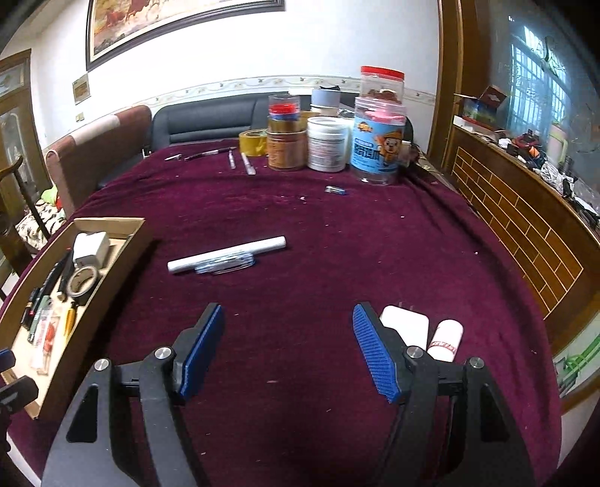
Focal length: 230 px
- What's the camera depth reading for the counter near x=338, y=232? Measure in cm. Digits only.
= 30.0
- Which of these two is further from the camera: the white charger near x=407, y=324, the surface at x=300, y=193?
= surface at x=300, y=193
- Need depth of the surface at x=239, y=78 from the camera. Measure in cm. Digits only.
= 128.7
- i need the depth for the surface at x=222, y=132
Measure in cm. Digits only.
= 130.7
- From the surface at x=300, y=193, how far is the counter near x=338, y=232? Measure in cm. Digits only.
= 11.3
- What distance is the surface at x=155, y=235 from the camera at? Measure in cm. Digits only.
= 29.9
